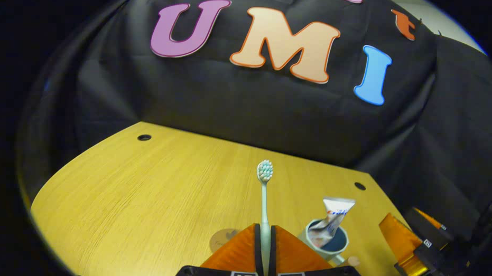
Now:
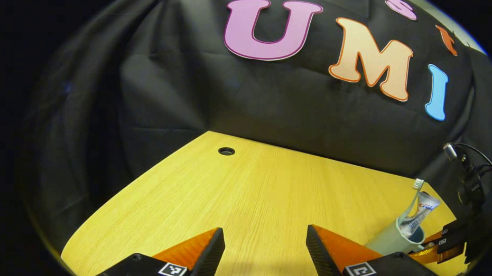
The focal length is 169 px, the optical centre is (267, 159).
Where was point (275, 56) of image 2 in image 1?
[183, 52]
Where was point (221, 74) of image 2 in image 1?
[147, 72]
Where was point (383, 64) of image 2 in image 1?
[295, 46]
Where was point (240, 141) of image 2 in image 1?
[162, 129]
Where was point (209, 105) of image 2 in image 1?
[140, 99]
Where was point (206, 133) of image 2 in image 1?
[138, 123]
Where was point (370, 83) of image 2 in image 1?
[277, 66]
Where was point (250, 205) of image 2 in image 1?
[137, 178]
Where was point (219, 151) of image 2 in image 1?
[138, 137]
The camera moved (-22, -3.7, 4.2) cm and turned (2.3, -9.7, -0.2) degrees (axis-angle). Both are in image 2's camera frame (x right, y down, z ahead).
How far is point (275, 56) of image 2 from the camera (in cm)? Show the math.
In image 1: (183, 52)
Lens distortion: too large to triangulate
Estimated depth ≈ 43.3 cm
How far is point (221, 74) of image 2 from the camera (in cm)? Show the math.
In image 1: (147, 72)
Lens distortion: too large to triangulate
Estimated depth ≈ 48.0 cm
